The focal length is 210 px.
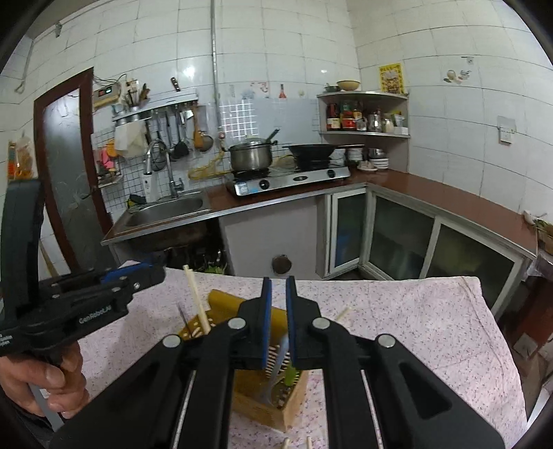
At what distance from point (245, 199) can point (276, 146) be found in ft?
2.241

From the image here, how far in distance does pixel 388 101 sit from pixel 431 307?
165.7 centimetres

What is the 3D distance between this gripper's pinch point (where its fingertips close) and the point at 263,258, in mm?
1097

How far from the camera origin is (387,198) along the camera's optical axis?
1121 millimetres

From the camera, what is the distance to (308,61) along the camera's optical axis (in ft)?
4.430

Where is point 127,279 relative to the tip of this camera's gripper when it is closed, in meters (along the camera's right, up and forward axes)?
(-0.121, -0.006, 0.007)

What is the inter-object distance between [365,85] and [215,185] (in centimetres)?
163.8

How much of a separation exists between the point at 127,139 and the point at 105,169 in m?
0.235

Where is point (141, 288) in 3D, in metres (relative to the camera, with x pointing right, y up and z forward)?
(-0.115, -0.053, 0.148)

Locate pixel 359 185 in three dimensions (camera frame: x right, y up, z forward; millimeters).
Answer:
(508, 252, 1230)

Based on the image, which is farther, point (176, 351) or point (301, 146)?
point (301, 146)

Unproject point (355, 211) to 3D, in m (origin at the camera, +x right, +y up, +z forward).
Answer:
(0.506, 0.101, 1.307)

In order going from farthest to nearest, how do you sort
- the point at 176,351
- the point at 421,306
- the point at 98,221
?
the point at 98,221
the point at 421,306
the point at 176,351

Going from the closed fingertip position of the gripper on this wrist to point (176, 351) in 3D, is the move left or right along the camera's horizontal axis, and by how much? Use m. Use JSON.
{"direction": "left", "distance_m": 0.036}

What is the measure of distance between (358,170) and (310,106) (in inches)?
25.82

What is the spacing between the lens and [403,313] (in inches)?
13.63

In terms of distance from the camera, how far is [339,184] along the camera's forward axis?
3.930ft

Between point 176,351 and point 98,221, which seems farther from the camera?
point 98,221

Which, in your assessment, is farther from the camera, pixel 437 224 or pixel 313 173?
pixel 313 173

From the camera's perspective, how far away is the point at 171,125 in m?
1.128

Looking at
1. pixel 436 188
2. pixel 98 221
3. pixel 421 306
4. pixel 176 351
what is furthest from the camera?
pixel 98 221

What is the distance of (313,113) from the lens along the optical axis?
155.1cm

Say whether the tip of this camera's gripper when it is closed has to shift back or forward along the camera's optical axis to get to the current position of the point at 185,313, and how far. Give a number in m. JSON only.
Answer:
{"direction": "forward", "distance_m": 0.265}

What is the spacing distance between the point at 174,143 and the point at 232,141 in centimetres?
41.2

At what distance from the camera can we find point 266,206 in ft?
3.593

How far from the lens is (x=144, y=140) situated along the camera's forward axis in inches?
42.44

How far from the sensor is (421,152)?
1.287 meters
